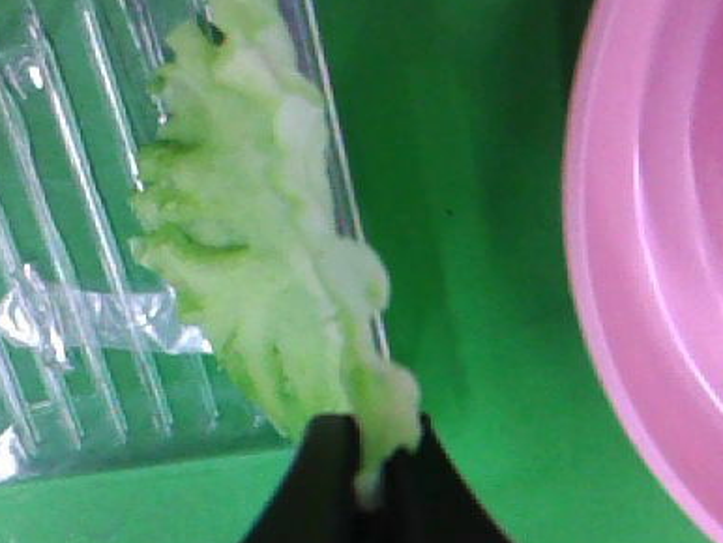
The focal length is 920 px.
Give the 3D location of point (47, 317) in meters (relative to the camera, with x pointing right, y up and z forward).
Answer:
(-0.069, -0.010, 0.203)

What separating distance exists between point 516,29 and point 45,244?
0.106m

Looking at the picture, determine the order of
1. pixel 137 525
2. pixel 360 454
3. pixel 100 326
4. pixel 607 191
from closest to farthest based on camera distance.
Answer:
pixel 360 454
pixel 607 191
pixel 100 326
pixel 137 525

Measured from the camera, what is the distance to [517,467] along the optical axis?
8.22 inches

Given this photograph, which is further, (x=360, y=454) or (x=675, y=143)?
(x=675, y=143)

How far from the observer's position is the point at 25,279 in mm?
200

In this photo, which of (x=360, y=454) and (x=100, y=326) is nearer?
(x=360, y=454)

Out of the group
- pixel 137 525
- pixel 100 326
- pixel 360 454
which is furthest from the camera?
pixel 137 525

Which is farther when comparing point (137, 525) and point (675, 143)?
point (137, 525)

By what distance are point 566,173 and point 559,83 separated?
3.2cm

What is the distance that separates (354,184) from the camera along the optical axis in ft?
0.607

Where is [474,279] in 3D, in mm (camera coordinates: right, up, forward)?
(23, -2, 191)

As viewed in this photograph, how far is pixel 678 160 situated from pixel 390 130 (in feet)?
0.177

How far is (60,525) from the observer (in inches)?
8.97

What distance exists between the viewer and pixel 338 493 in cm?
9.7

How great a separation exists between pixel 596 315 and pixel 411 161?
0.049 metres

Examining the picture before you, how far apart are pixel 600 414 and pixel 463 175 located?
62 millimetres

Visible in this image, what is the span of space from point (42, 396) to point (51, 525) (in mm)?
37

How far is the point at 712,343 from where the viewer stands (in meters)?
0.179

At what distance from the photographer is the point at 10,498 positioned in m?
0.226

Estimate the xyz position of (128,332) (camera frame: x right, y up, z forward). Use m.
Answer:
(-0.051, -0.013, 0.202)

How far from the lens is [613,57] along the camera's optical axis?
147 millimetres

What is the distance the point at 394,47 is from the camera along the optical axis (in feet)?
0.569
